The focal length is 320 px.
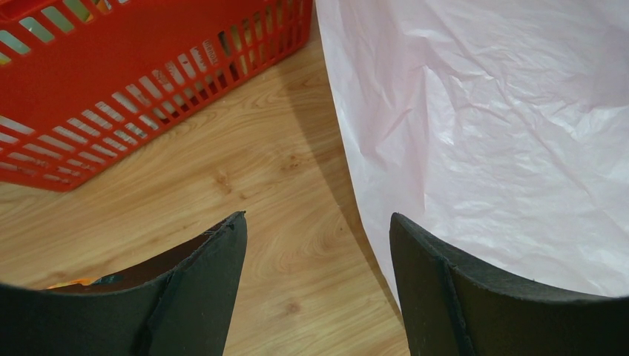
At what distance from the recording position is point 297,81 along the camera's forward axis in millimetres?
441

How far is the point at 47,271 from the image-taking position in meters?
0.366

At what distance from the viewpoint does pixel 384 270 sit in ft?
1.105

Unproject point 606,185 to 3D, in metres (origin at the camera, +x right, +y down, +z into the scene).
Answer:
(0.336, 0.005, 0.372)

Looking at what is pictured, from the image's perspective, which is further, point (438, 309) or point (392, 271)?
point (392, 271)

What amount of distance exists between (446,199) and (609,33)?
353mm

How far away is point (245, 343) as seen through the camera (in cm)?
33.5

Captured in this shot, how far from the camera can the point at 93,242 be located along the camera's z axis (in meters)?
0.375

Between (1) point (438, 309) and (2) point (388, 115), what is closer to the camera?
(1) point (438, 309)

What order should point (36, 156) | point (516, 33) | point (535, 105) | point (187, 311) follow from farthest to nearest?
point (516, 33) > point (535, 105) > point (36, 156) > point (187, 311)

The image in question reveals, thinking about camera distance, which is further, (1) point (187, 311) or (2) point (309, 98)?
(2) point (309, 98)

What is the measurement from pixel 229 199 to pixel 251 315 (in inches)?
5.33

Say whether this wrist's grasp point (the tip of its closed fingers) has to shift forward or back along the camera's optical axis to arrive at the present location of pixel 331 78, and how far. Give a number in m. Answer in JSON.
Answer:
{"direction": "forward", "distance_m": 0.166}

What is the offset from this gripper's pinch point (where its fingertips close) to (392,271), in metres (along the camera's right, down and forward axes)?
(0.078, 0.077, 0.188)

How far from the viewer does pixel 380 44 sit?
0.403 metres

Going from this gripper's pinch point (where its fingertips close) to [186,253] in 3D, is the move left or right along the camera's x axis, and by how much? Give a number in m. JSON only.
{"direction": "left", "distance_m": 0.038}

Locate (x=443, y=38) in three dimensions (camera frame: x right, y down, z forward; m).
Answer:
(0.175, -0.203, 0.451)

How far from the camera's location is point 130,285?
0.068 metres

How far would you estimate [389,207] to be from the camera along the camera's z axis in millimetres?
347

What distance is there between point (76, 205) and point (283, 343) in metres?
0.304

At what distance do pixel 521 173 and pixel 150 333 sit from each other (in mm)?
426

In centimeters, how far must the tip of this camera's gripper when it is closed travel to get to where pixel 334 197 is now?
23.5

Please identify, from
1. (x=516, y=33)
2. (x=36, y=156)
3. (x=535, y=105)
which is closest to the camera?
(x=36, y=156)

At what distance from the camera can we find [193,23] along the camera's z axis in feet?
0.997

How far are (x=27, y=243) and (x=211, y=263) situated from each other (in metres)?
0.423

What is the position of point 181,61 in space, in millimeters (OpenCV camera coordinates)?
(-146, -127, 335)

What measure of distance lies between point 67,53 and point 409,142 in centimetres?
33.3
